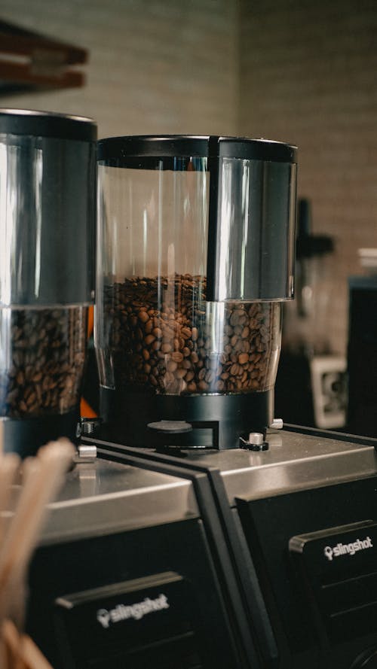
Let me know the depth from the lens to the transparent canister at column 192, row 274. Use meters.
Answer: 1.243 m.
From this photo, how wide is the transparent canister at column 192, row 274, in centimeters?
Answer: 17.3 cm.
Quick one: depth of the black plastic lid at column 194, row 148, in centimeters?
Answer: 120.4 cm.
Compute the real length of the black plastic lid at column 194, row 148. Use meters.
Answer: 0.173 m.
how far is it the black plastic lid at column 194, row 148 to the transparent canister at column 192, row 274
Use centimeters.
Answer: 11.5 cm.
